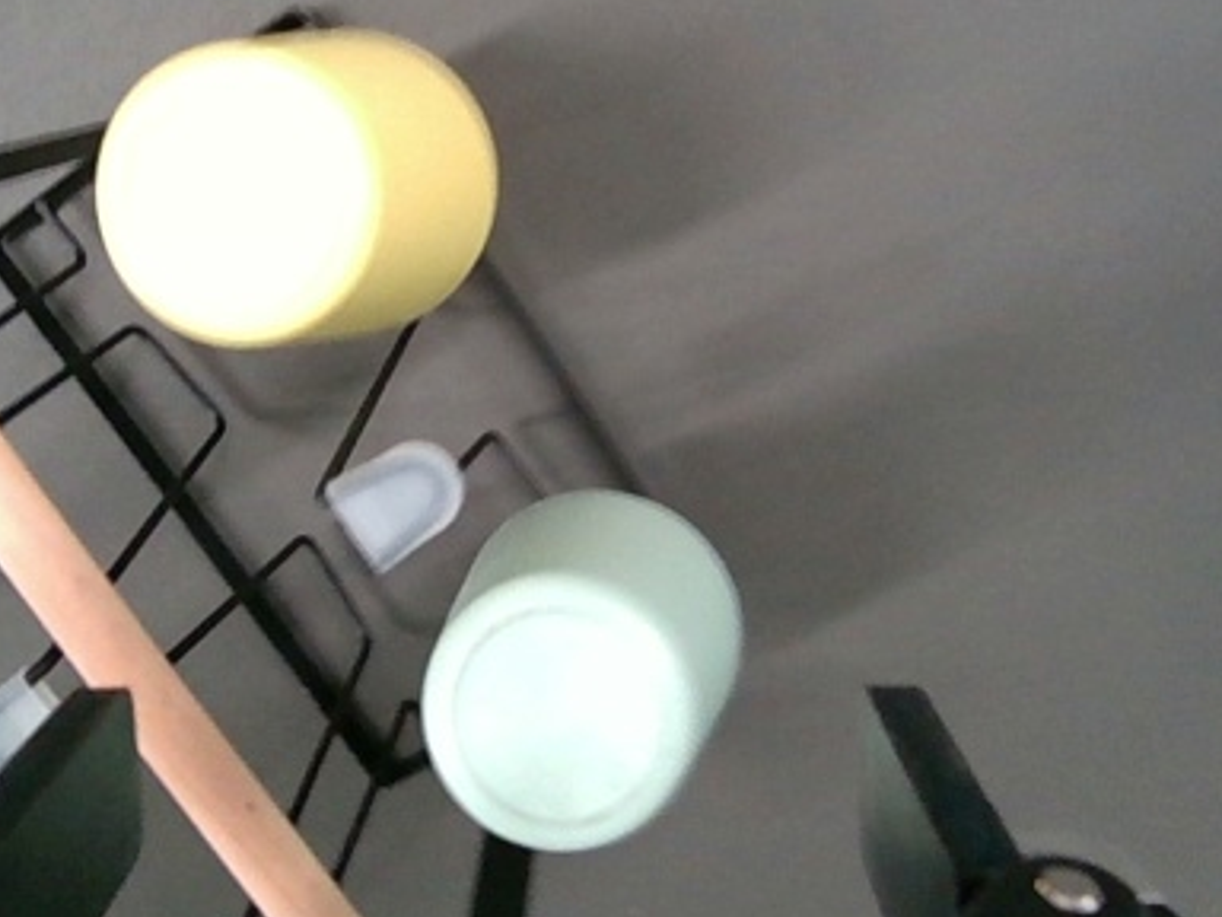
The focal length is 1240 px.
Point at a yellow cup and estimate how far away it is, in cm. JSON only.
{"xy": [297, 189], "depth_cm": 23.2}
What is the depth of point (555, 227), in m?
0.389
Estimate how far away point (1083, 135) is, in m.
0.378
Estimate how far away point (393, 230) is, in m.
0.240
